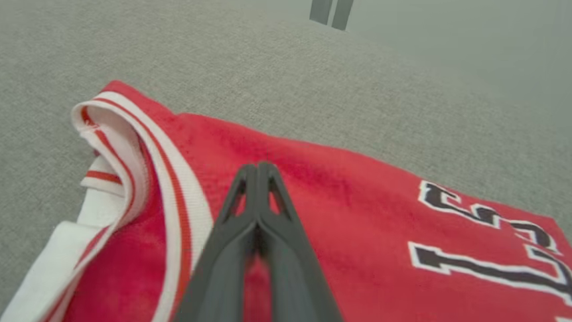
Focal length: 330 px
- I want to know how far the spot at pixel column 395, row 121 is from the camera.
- Approximately 0.234 metres.
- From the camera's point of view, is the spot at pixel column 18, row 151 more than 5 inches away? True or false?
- True.
